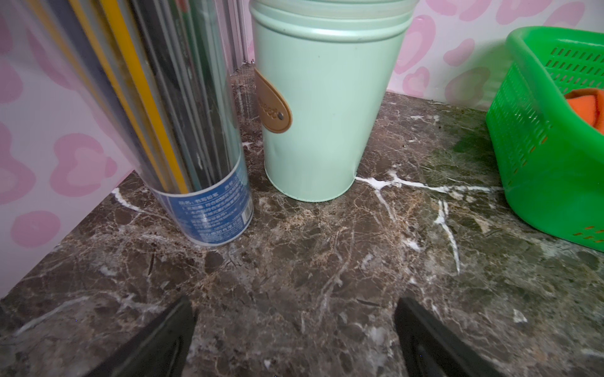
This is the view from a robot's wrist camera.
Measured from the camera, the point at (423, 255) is 0.19 meters away.
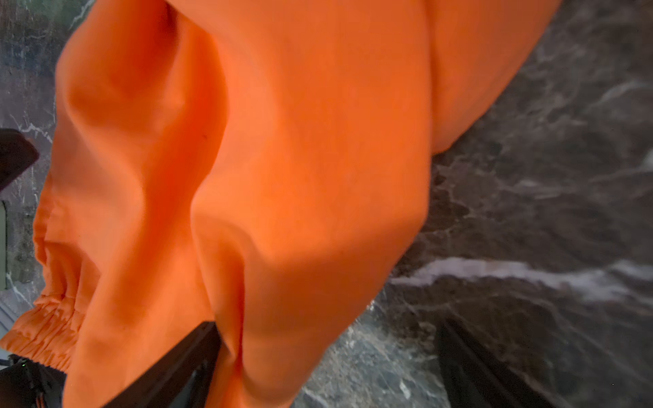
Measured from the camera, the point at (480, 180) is 0.09 meters away.
